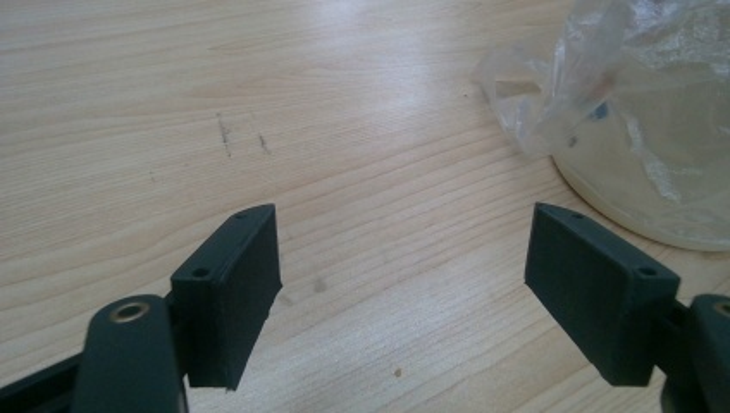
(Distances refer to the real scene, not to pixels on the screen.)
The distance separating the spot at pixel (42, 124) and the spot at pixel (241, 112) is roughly 12 centimeters.
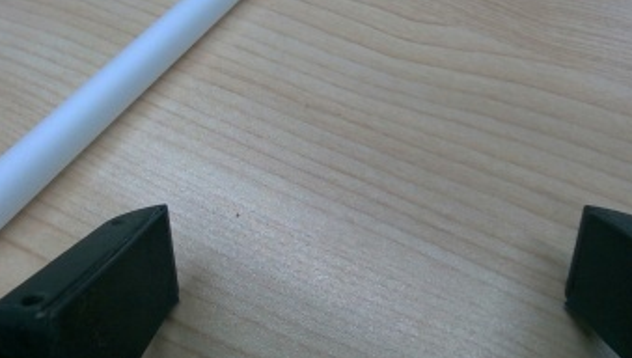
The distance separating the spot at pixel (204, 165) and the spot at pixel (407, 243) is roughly 6 centimeters.
